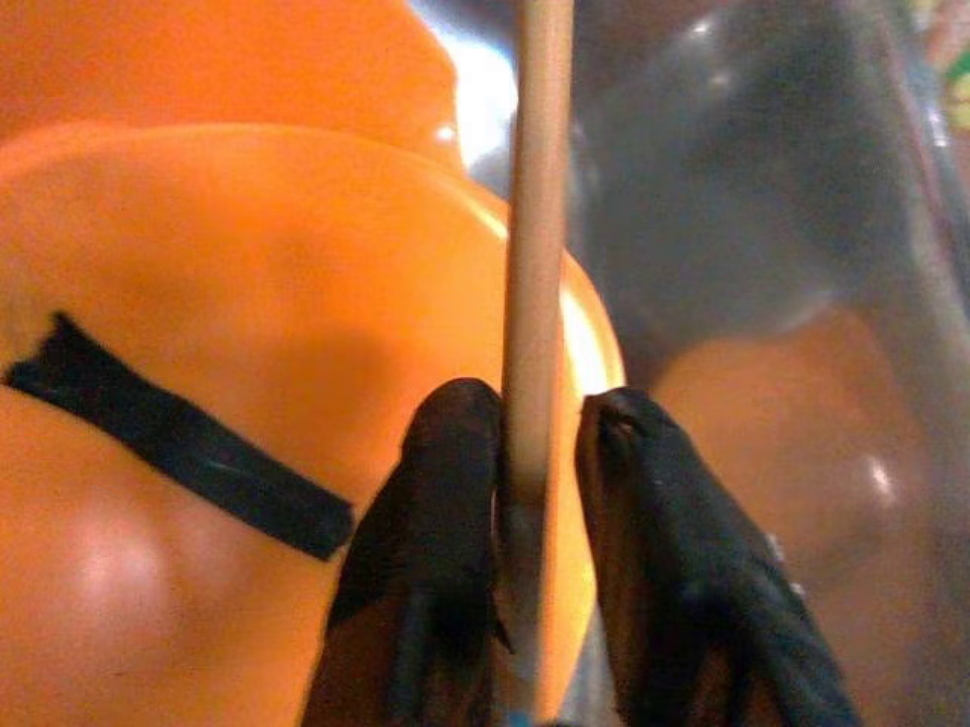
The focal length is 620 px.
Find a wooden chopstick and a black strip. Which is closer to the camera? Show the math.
Wooden chopstick: pixel (540, 226), depth ≈ 8.5 cm
Black strip: pixel (182, 455), depth ≈ 15.1 cm
Comparison: 8.5 < 15.1
Closer to the camera: wooden chopstick
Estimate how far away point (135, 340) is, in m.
0.146
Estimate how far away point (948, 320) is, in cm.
19.4
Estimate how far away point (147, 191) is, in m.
0.144
